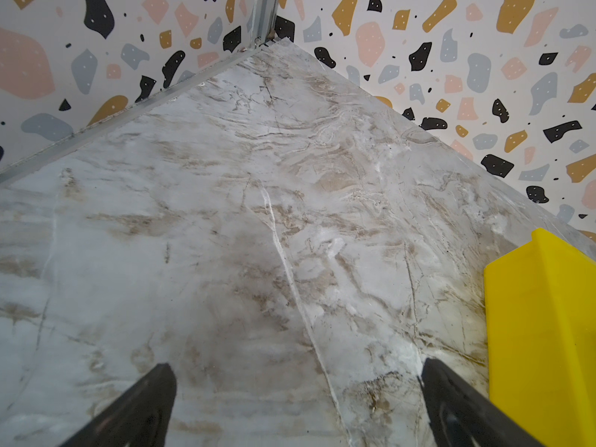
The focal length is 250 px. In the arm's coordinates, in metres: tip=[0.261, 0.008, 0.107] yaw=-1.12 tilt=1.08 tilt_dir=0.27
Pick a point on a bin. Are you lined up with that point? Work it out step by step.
Bin: pixel (566, 328)
Going straight down, the gripper lands at: (251, 395)
Error right in the image ≈ 0.236 m
Error up in the image ≈ 0.040 m
Image right, in the arm's axes = (cos(yaw), sin(yaw)) = (cos(-1.12), sin(-1.12)) = (0.436, -0.900)
Image up, in the arm's axes = (-sin(yaw), cos(yaw)) = (0.900, 0.436)
Move = error right × image right + error up × image up = 0.236 × (0.436, -0.900) + 0.040 × (0.900, 0.436) = (0.139, -0.195) m
Goal = tip + move = (0.261, 0.008) + (0.139, -0.195) = (0.400, -0.187) m
Length of the move = √(0.139² + (-0.195)²) = 0.239 m
Lined up (within 0.02 m)? 0.239 ≥ 0.02, so no
